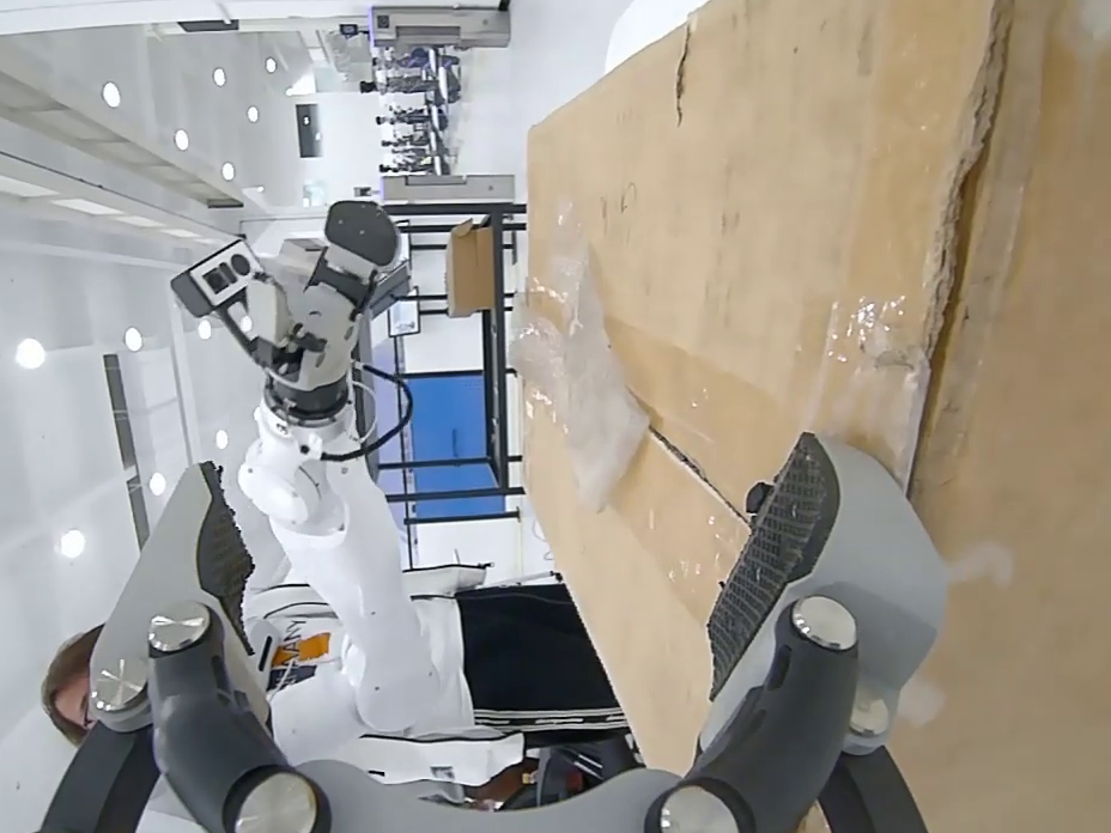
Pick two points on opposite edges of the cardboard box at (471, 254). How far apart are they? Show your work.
Physical size ≈ 23.6 cm
Endpoints: (471, 222), (471, 314)
Size in pixels = 314 − 222 = 92 px
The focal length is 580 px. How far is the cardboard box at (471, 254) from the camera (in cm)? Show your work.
Distance from the camera = focal length × physical size ÷ size in pixels = 580 × 23.6 ÷ 92 = 148.8 cm
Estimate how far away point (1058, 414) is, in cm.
8.5
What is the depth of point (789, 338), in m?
0.11
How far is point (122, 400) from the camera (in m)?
4.45
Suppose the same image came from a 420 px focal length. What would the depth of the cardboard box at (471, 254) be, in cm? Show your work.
Distance from the camera = focal length × physical size ÷ size in pixels = 420 × 23.6 ÷ 92 = 107.7 cm
